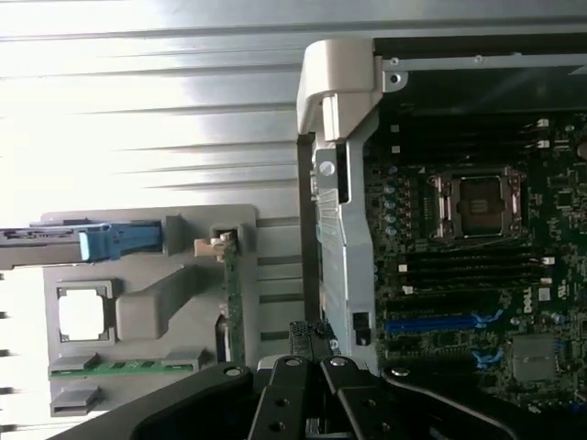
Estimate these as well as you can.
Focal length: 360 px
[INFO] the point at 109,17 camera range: 36.7 cm
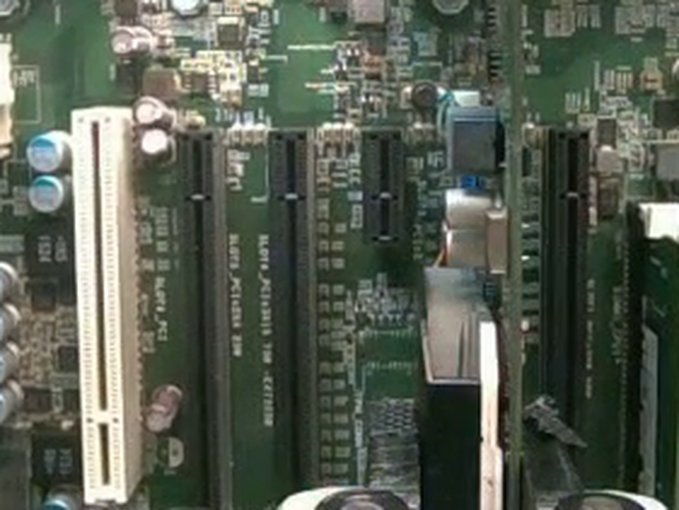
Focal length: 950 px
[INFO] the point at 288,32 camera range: 21.1 cm
